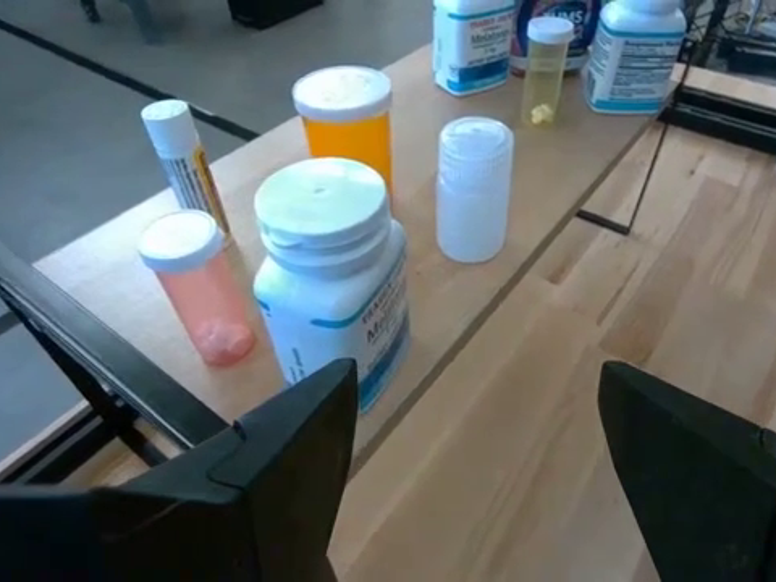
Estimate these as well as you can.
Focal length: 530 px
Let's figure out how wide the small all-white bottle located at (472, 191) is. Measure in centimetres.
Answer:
3.3 cm, roughly.
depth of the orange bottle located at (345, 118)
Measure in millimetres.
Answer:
The camera is 234 mm from the orange bottle located at (345, 118).
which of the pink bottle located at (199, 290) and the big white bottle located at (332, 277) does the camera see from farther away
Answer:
That would be the pink bottle.
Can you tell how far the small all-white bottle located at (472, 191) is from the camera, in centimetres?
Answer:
It's about 22.7 cm away.
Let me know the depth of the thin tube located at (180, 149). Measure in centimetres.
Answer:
About 21.9 cm.
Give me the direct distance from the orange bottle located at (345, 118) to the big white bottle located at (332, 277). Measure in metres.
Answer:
Close to 0.110 m.
